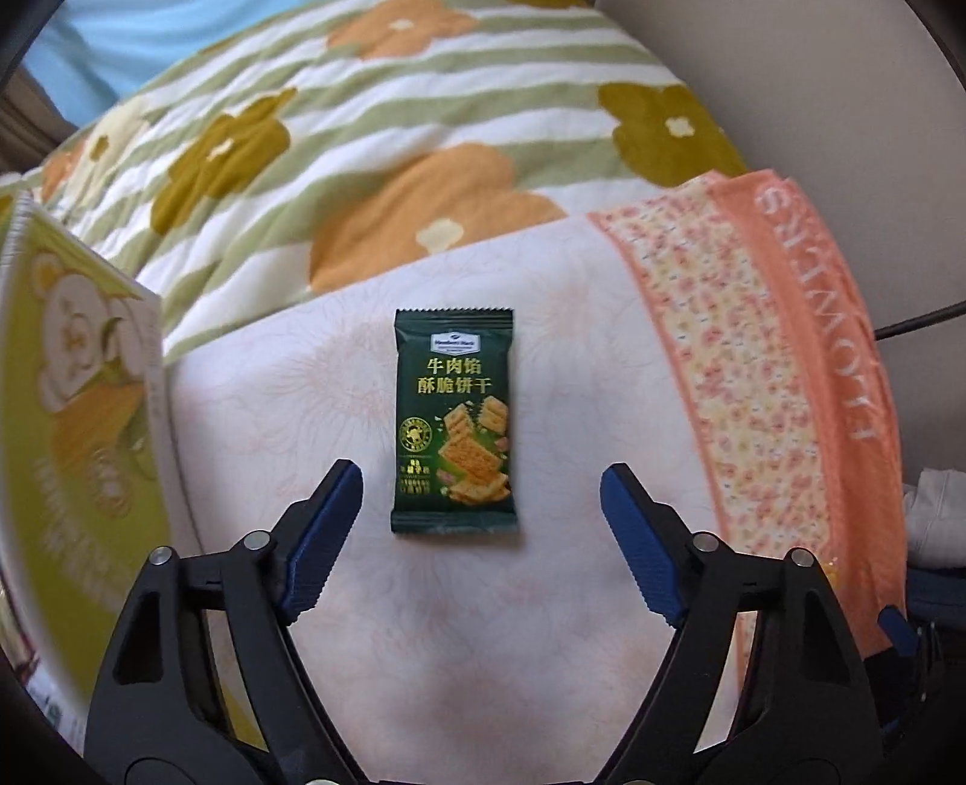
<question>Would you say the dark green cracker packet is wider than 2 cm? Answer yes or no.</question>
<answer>Yes.</answer>
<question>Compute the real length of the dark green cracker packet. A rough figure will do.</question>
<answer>9 cm.</answer>
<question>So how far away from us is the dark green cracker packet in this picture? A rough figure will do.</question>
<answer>15 cm.</answer>
